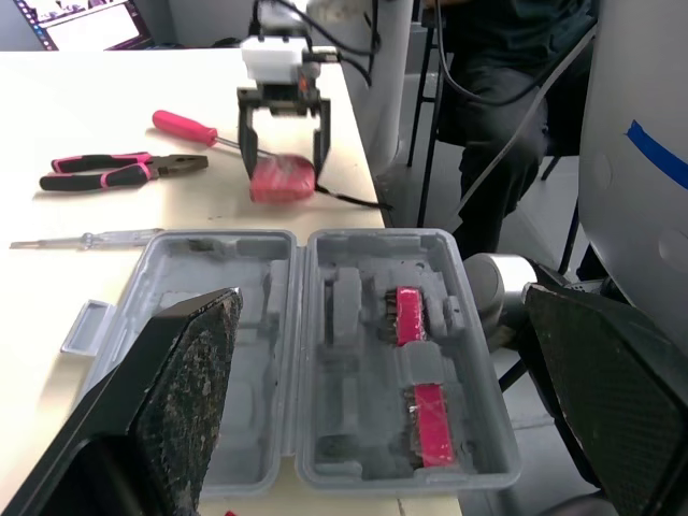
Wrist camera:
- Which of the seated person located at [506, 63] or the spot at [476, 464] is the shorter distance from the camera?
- the spot at [476, 464]
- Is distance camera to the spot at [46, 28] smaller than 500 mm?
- no
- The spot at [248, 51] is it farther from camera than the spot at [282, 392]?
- yes
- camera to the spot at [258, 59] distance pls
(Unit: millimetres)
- ~312 mm
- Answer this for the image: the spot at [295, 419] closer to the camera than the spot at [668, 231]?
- no
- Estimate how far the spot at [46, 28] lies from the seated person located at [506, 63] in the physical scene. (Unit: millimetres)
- ~1022 mm
